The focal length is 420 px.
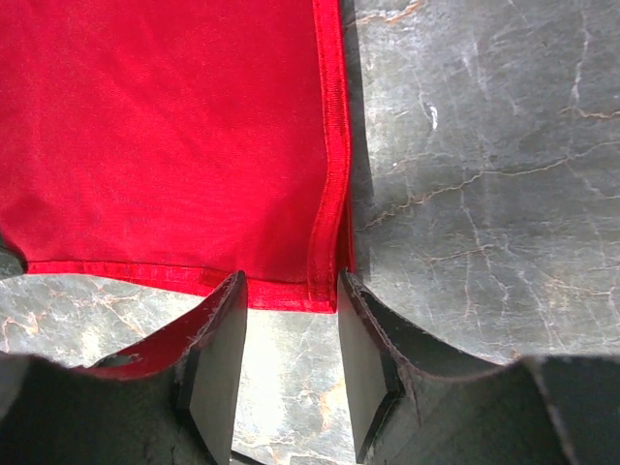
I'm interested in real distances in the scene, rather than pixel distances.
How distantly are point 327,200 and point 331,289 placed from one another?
36mm

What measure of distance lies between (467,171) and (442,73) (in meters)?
0.031

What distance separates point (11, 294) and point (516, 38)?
1.239 ft

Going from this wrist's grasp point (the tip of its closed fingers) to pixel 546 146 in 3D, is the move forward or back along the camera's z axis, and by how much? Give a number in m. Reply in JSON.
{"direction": "back", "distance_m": 0.031}

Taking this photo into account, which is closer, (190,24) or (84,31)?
(190,24)

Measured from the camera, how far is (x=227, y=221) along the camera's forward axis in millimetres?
181

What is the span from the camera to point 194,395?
0.227 feet

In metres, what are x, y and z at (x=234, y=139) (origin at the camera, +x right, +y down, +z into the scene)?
(-0.029, -0.036, 0.162)

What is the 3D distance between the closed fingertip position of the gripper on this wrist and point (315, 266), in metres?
0.018

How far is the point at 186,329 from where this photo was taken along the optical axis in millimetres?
92

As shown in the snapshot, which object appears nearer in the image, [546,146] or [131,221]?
[546,146]

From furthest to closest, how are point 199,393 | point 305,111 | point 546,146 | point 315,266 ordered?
point 315,266 > point 305,111 > point 546,146 > point 199,393

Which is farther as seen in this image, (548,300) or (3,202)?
(3,202)

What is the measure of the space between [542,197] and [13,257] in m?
0.287

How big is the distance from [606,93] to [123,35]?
0.168 metres

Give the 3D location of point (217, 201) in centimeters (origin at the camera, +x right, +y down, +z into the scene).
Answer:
(-4.0, -1.3, 18.0)

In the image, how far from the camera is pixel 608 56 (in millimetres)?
105

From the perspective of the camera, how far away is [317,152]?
0.485 feet

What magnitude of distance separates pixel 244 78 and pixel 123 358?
0.109m

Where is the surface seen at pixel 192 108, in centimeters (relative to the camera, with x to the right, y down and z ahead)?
(-4.7, -4.9, 16.6)

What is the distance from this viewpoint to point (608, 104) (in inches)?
4.29

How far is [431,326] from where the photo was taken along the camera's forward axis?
160 mm

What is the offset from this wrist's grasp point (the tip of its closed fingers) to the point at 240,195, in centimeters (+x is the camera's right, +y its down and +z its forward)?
(-2.2, -3.3, 2.3)

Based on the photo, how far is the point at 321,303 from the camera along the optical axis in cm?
17.0

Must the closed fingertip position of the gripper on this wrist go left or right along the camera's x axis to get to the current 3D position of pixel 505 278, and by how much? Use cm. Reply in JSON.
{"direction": "right", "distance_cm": 7.1}

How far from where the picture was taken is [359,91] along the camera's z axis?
0.136 meters

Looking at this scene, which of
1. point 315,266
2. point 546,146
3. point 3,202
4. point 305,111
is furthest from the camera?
point 3,202
